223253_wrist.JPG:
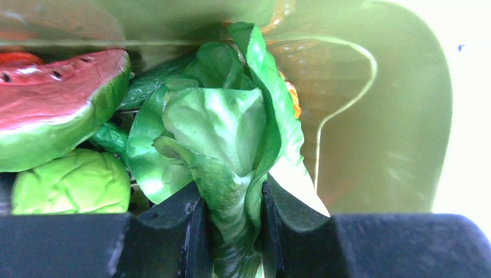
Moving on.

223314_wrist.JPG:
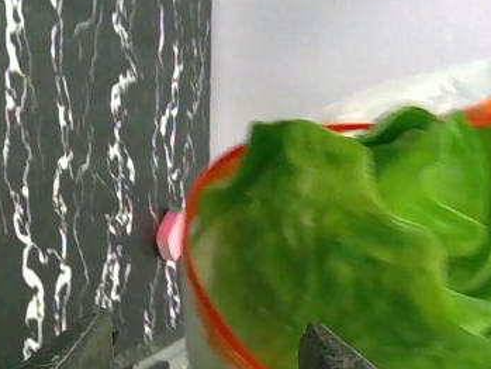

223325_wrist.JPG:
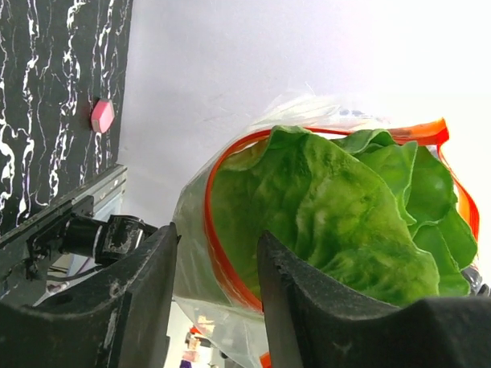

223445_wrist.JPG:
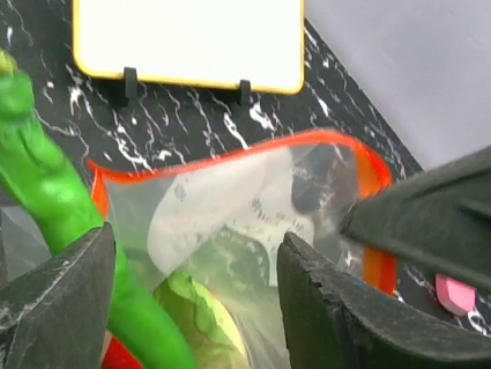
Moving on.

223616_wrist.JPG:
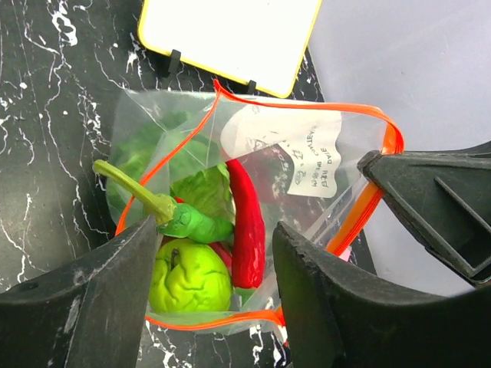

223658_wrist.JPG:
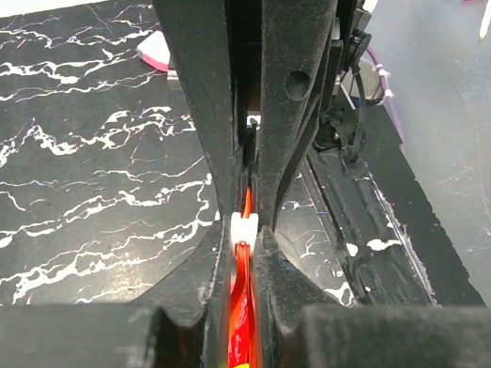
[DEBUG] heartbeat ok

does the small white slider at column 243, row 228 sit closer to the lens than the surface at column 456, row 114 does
yes

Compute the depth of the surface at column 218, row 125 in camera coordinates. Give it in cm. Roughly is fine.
~14 centimetres

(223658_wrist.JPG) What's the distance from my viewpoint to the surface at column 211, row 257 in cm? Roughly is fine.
~11 centimetres

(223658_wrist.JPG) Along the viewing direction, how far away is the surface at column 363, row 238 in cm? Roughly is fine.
~45 centimetres

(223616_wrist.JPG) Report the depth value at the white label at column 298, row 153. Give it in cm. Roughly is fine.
~21 centimetres

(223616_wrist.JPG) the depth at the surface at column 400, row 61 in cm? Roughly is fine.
~69 centimetres

